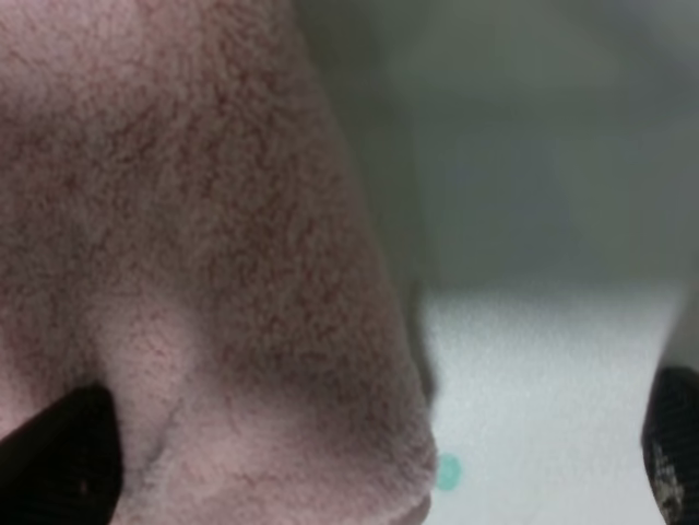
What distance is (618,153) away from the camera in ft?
0.358

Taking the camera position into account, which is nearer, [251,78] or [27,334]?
[251,78]

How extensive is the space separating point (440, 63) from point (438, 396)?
0.209 feet

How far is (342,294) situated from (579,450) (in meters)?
0.064

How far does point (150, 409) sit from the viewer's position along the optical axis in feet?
0.401

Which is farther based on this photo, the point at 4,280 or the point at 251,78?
the point at 4,280

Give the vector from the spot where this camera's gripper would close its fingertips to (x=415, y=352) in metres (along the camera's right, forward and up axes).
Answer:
(0.008, 0.004, 0.014)

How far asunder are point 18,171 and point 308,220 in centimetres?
4.7

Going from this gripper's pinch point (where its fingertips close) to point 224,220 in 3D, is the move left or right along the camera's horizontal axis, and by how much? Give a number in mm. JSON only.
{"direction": "left", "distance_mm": 24}

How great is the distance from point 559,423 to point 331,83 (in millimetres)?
79

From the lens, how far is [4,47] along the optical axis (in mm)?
98

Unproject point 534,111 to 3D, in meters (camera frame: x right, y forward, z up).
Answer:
(0.029, 0.107, 0.025)

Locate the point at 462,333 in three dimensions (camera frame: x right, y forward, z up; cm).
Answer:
(2.0, 12.5, -1.2)

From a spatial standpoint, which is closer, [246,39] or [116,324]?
[246,39]

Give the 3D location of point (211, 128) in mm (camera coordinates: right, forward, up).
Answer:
(-21, 97, 20)

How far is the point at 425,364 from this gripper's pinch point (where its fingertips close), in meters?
0.016

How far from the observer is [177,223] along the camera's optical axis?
104 millimetres

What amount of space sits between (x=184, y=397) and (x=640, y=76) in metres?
0.093

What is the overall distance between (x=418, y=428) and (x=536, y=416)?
0.029 metres

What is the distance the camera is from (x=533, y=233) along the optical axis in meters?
0.116

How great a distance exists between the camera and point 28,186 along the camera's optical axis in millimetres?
107

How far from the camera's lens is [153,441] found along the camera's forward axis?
124mm

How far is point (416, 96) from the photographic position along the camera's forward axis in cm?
10.7

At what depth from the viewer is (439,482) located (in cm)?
14.2
